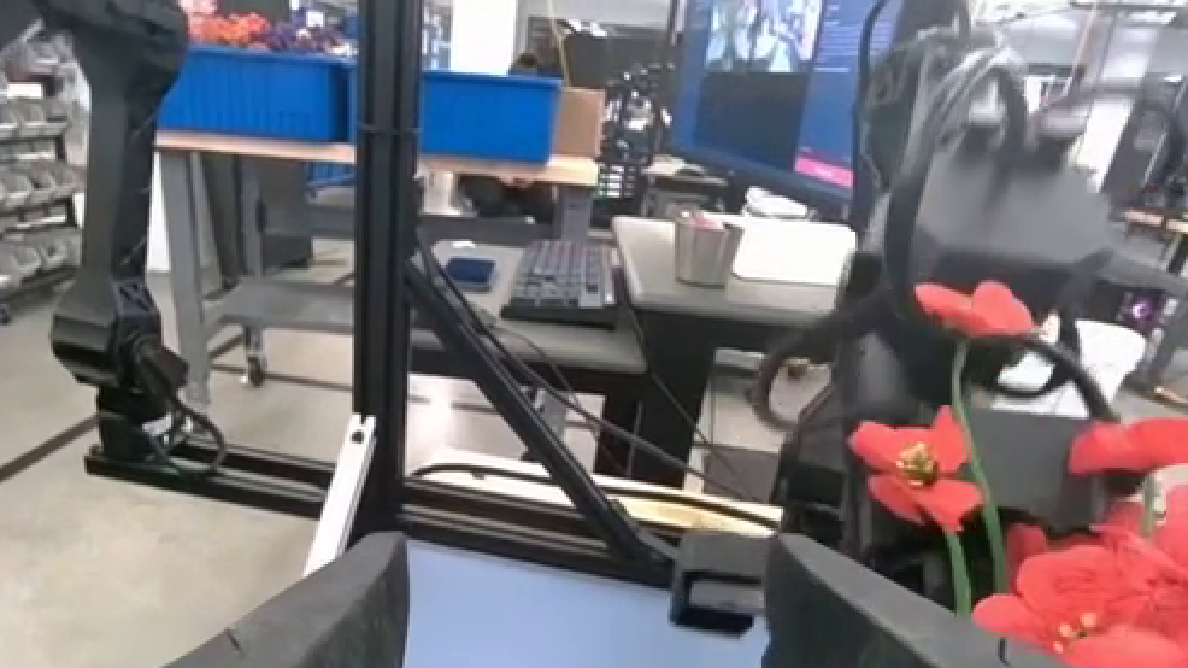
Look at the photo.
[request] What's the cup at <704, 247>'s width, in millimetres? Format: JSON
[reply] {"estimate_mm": 73}
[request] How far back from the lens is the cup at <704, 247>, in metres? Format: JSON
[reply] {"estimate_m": 0.961}
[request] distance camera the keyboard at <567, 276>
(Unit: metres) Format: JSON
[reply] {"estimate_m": 1.168}
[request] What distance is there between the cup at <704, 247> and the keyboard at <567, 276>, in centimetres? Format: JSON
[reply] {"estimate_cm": 26.0}
